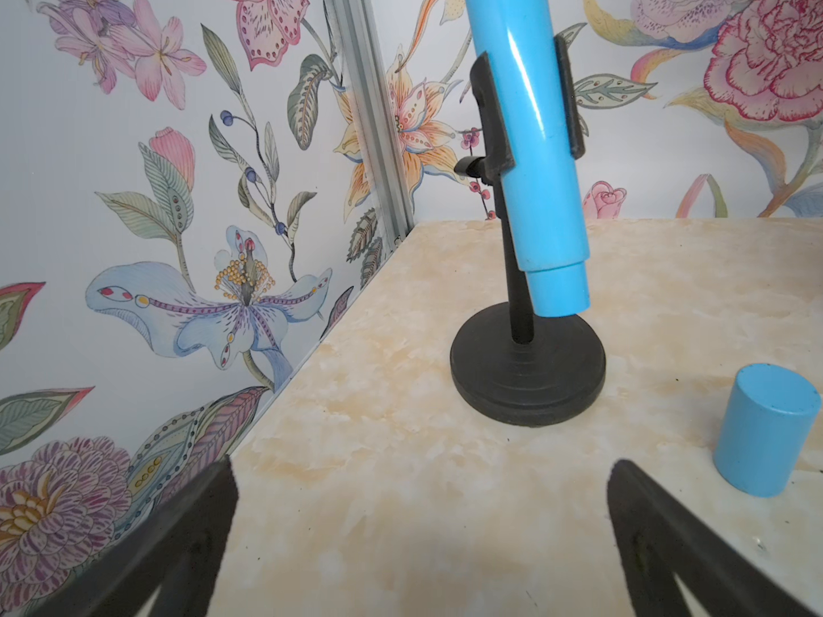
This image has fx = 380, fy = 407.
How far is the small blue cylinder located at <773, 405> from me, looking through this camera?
16.8 centimetres
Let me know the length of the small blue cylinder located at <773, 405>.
6.2 centimetres
